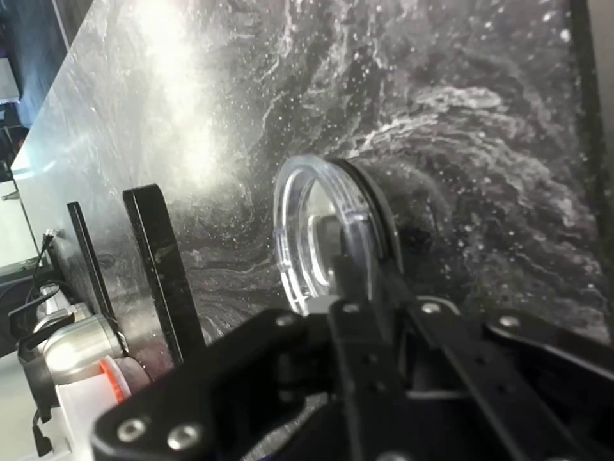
(1) What is the distance between the camera and pixel (383,364)? Report lengths in inches.
Solution: The depth is 3.8 inches.
(2) Please tell me whether pixel (194,29) or pixel (325,408) is farther from the camera.
Solution: Pixel (194,29) lies farther out.
(3) Determine whether pixel (62,262) is positioned farther from the camera than pixel (425,175). Answer yes or no.
Solution: Yes.
(4) In the actual world, pixel (7,429) is how far from pixel (62,262)? Report lengths in inches.
Solution: They're about 19.0 inches apart.
(5) How much distance lies between pixel (194,29) and pixel (325,408), point to point? Report lengths in inches.
Solution: ~10.2 inches
(6) Let me know the depth of pixel (364,305). Report lengths in inches.
Solution: That's 5.2 inches.
(7) Distance of pixel (7,429) from the lens? Report lengths in inches.
Solution: Roughly 38.7 inches from the viewpoint.
